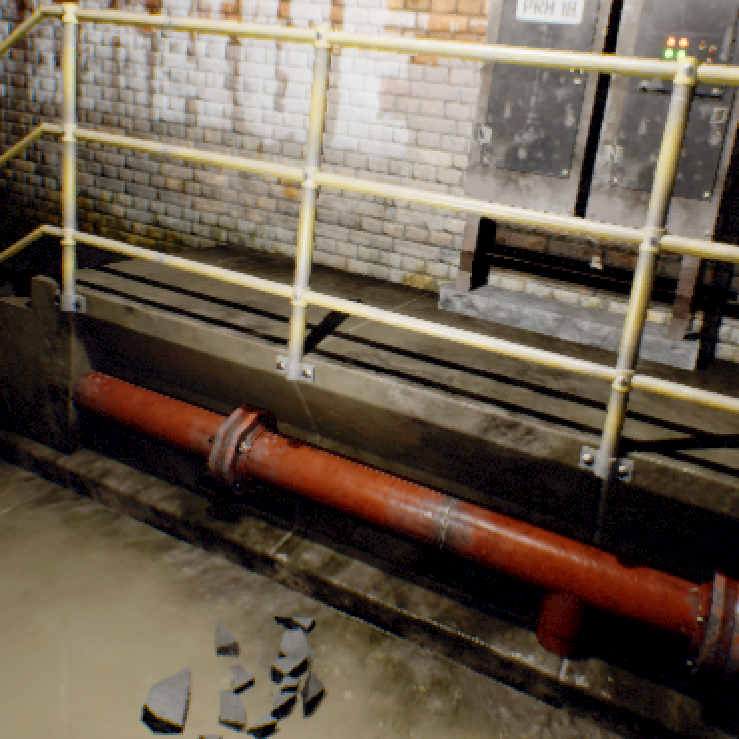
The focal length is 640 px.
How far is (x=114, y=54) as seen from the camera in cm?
442

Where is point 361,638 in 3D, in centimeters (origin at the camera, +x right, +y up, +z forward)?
(-1, -101, 268)

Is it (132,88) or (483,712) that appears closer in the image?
(483,712)

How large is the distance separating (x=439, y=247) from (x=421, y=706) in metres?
2.27

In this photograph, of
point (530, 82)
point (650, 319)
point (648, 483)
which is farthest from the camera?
point (650, 319)

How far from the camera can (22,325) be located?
3.39 m

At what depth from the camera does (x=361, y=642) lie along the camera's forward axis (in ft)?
8.75

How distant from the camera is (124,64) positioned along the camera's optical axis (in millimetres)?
4410

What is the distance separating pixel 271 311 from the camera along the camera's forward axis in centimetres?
312

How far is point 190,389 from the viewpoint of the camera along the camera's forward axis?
3.30m

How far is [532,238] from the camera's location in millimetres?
3398

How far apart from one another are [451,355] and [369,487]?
641mm

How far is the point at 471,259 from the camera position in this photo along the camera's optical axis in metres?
3.31

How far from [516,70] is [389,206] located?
1169mm

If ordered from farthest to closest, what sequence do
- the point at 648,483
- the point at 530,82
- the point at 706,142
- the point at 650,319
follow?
the point at 650,319 > the point at 530,82 > the point at 706,142 > the point at 648,483

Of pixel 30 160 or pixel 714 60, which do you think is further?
pixel 30 160

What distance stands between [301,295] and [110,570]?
1419mm

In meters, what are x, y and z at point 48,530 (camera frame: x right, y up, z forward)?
(-1.39, -0.67, 3.16)

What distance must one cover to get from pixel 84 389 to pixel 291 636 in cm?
159

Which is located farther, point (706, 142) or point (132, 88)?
point (132, 88)

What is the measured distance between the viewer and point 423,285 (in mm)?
3817

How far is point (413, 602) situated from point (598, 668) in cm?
73

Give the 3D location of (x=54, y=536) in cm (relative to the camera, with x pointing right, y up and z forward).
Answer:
(-134, -69, 312)
